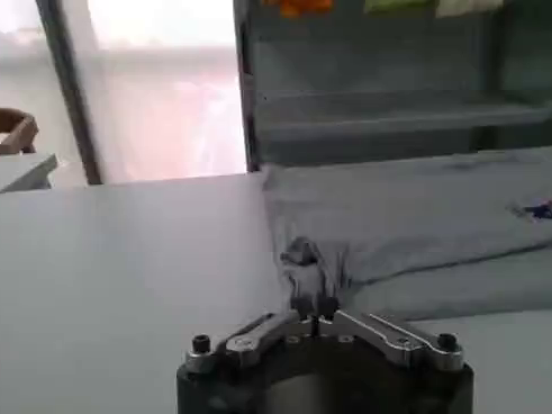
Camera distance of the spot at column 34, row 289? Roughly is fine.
12 in
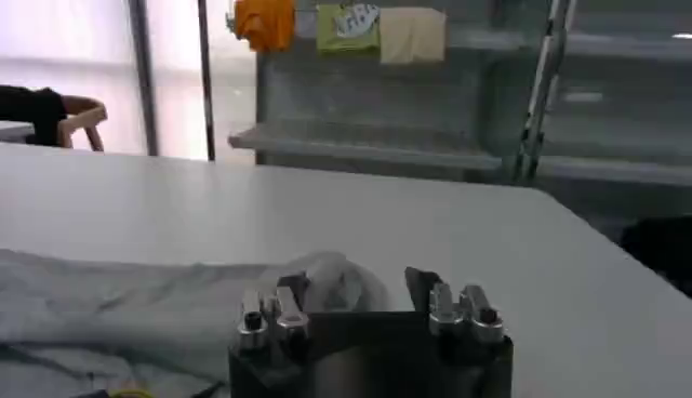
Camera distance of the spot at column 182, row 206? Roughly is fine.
18 in
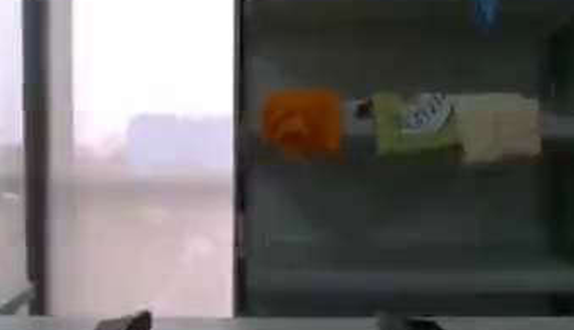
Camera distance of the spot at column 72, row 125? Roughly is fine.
73 in
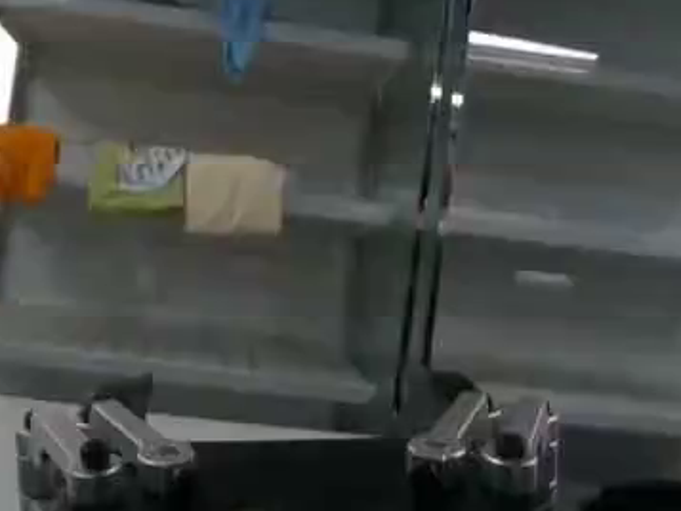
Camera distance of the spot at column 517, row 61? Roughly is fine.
51 in
